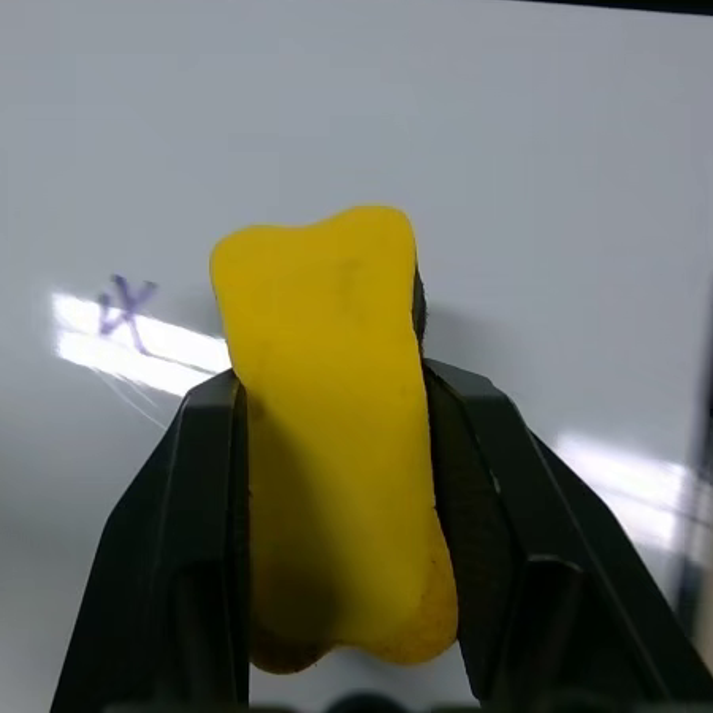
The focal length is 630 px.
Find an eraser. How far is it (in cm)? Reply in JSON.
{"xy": [335, 427], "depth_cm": 8.8}
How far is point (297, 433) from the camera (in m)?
0.089
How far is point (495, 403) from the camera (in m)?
0.080
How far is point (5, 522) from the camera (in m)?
0.138
